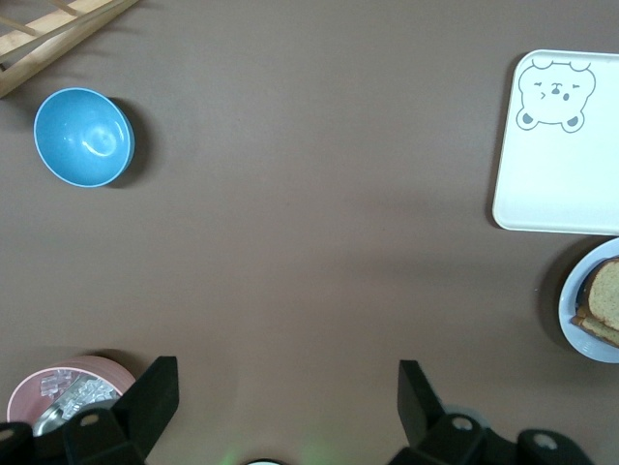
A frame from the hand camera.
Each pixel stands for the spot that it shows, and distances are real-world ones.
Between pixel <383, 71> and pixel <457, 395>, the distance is 562 mm.
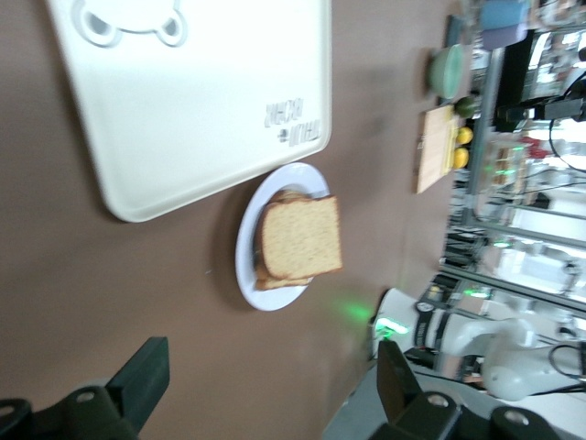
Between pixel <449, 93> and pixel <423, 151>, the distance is 167 mm.
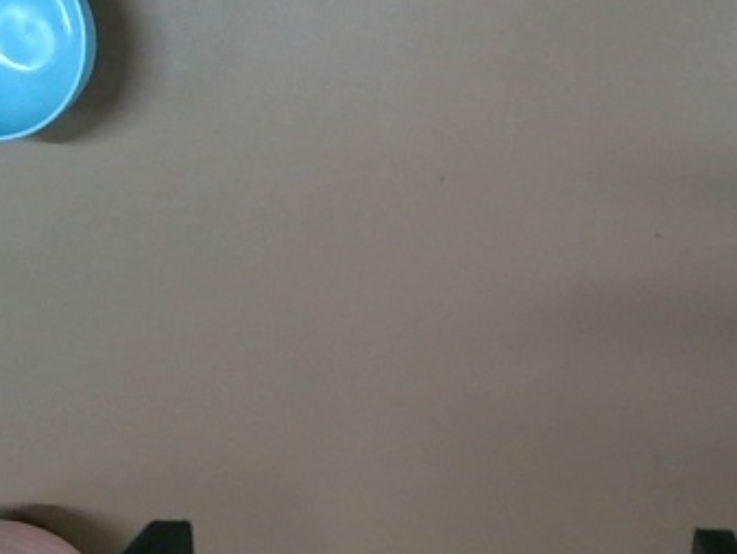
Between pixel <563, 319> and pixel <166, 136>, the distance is 307 mm.
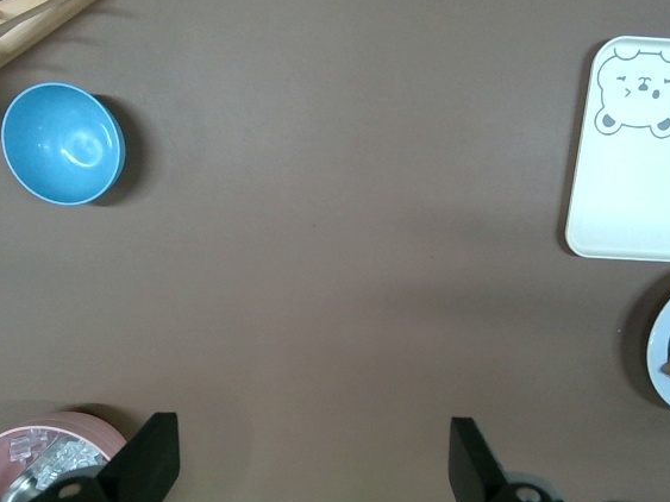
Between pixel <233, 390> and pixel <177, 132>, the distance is 349 mm.
